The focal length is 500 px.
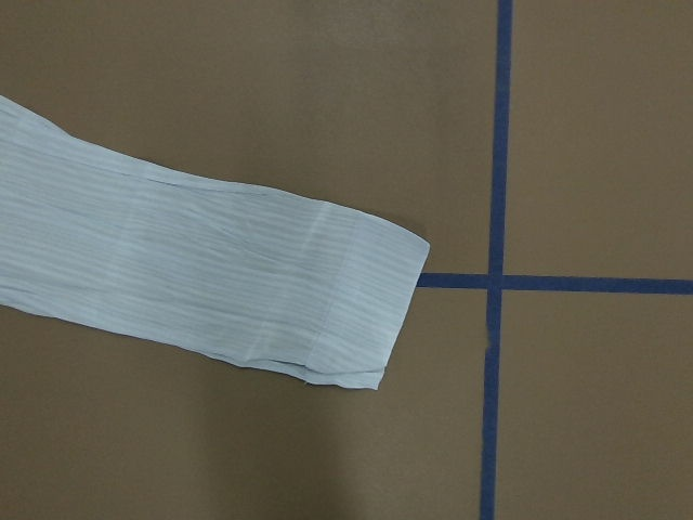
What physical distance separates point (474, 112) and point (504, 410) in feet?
0.666

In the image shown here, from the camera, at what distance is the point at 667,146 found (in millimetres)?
338

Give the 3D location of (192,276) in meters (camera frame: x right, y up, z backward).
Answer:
(-0.106, -0.013, -0.342)

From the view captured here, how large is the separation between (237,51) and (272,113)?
0.049 meters

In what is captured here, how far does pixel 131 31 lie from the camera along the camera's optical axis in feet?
1.134

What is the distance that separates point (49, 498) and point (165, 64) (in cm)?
31.0

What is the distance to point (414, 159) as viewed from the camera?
0.341 m

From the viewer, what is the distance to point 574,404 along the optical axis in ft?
1.110

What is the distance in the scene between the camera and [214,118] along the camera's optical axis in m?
0.344

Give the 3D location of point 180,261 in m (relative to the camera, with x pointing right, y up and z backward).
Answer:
(-0.114, -0.002, -0.342)

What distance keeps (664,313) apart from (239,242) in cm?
29.2

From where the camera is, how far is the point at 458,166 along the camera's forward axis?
340 millimetres

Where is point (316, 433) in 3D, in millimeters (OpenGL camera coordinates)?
(-21, -120, -342)

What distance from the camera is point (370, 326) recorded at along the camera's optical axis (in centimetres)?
33.6

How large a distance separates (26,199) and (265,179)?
0.548 feet

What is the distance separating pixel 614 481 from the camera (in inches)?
13.30

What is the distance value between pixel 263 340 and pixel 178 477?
0.365 feet

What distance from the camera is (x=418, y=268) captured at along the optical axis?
1.100 feet
